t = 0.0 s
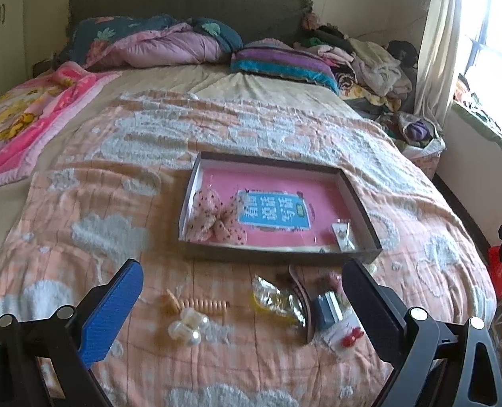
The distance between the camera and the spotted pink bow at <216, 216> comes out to 0.363m.
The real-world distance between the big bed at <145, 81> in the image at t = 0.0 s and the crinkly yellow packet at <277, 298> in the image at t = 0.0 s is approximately 1.028m.
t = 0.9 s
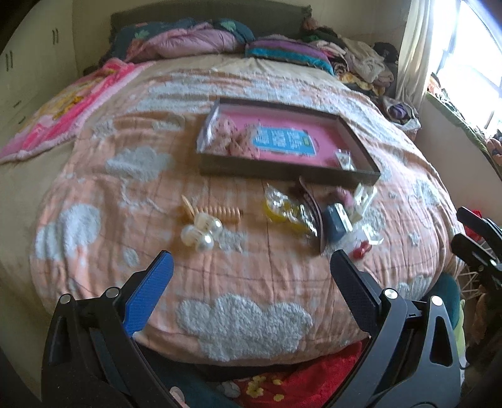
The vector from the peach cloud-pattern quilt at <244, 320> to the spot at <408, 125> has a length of 1.761m.
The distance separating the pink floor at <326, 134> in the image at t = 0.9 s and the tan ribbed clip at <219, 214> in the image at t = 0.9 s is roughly 0.327m.
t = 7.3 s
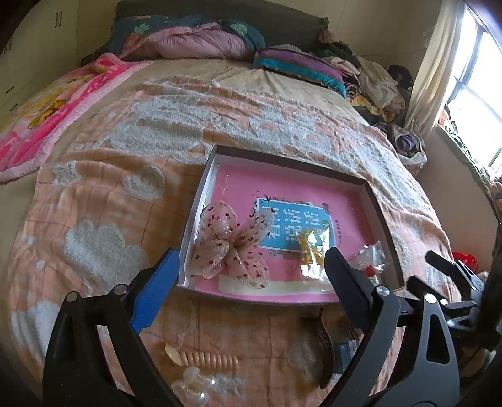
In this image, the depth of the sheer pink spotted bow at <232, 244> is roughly 0.211m.
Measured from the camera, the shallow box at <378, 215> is 0.294m away.
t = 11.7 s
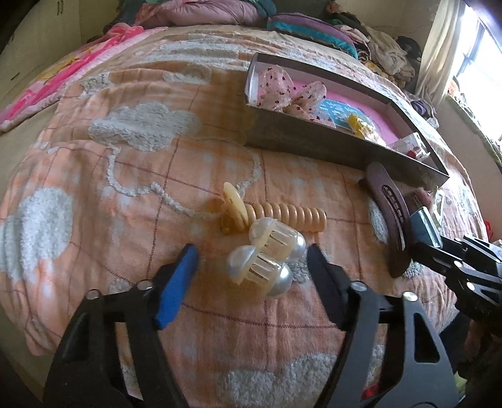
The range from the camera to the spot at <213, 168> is 0.148m.
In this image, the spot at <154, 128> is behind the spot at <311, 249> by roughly 0.056m.
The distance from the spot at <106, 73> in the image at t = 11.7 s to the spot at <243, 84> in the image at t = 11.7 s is 0.247m.
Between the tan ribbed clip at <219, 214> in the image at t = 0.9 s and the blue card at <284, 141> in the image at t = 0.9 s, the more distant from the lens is the blue card.
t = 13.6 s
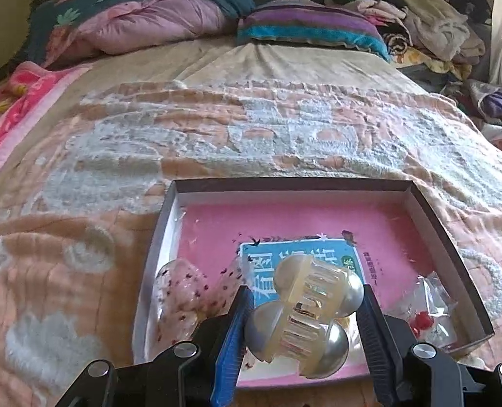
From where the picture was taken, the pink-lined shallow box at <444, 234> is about 0.277m away.
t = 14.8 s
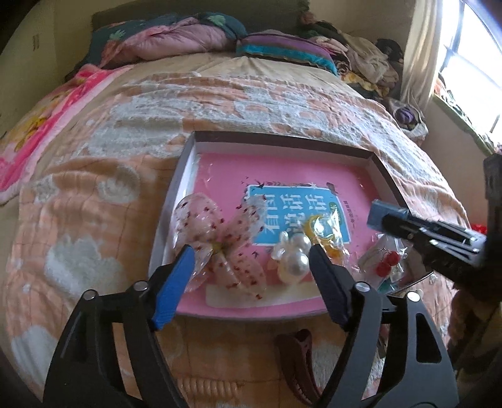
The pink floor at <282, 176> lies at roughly 0.263m from the camera.
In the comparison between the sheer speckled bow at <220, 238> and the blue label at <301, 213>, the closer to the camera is the sheer speckled bow.
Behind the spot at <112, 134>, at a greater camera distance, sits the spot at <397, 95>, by 0.899m.
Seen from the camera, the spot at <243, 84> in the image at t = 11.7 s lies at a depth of 0.238m.
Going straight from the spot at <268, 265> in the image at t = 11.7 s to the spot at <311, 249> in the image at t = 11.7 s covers 0.029m.
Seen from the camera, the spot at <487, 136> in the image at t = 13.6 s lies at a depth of 1.100m.
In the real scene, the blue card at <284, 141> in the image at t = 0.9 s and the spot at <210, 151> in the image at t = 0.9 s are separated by 0.148m, point to point.
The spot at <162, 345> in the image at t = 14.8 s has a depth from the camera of 0.120m.
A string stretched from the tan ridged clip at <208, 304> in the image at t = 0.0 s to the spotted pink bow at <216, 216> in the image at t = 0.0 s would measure 0.136m.
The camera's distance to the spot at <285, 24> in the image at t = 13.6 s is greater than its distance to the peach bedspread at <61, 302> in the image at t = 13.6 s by 0.740m.
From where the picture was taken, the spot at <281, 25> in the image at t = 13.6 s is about 0.996m away.
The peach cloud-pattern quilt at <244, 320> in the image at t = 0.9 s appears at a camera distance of 0.178m.
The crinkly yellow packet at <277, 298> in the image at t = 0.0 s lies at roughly 0.291m from the camera.
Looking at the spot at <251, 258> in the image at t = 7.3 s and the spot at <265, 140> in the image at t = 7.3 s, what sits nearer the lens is the spot at <251, 258> in the image at t = 7.3 s.
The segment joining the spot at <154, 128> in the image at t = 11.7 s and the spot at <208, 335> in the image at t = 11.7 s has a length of 0.178m.
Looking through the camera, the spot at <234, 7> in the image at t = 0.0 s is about 1.532m away.
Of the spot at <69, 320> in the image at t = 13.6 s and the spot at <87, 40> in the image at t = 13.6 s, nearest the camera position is the spot at <69, 320> in the image at t = 13.6 s.
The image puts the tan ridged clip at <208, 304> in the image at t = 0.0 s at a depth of 0.273m.
